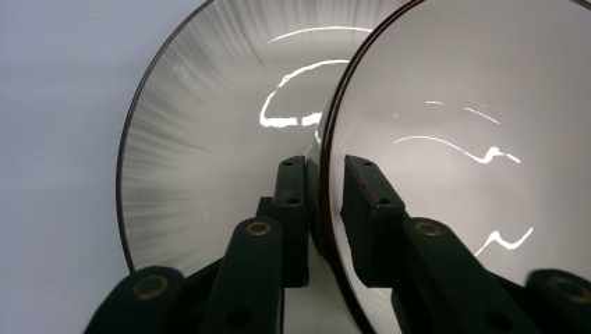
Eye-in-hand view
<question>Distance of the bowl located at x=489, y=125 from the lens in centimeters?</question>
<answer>13.8 centimetres</answer>
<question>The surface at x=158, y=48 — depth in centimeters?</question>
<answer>14.2 centimetres</answer>
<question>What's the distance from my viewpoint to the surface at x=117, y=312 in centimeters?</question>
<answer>5.0 centimetres</answer>
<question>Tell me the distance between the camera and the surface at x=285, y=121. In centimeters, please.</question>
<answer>13.9 centimetres</answer>
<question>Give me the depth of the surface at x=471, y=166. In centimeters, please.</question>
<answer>14.3 centimetres</answer>
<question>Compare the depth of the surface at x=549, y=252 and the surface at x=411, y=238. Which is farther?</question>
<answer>The surface at x=549, y=252</answer>
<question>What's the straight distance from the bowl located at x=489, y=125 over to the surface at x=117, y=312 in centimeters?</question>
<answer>15.4 centimetres</answer>
